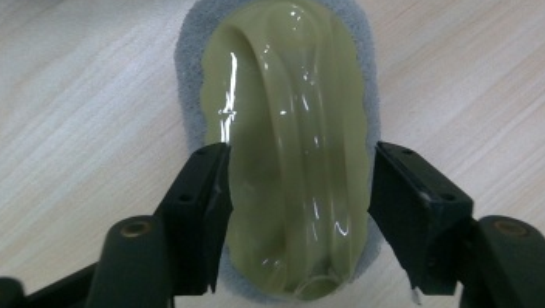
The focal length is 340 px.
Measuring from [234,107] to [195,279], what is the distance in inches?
1.82

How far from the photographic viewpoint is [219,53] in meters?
0.10

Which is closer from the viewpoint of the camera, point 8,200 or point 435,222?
point 435,222

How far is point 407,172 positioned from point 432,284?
0.085 feet

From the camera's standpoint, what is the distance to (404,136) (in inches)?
6.53

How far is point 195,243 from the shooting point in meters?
0.07

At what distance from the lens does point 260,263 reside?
0.12 m

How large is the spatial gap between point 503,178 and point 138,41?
0.634ft

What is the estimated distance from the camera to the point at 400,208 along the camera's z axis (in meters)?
0.08

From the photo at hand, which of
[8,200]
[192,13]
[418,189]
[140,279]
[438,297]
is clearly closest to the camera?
[140,279]

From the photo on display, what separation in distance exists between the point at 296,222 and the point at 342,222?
1.3 centimetres

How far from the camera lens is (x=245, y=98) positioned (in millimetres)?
94

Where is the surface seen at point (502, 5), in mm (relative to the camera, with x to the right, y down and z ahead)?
(110, -71, 159)

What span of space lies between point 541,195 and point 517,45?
0.274 ft

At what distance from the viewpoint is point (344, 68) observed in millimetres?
100

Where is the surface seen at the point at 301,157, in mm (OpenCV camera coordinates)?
(8, 1, 89)

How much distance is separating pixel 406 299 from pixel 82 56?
20.0 cm

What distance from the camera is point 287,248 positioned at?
10.2cm

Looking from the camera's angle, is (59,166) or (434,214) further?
(59,166)

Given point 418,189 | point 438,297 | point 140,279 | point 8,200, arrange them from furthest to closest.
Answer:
1. point 438,297
2. point 8,200
3. point 418,189
4. point 140,279

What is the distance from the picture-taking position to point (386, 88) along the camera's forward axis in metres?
0.16

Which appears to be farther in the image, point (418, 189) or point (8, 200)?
point (8, 200)

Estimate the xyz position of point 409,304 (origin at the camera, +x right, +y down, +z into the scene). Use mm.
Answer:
(76, 83, 187)
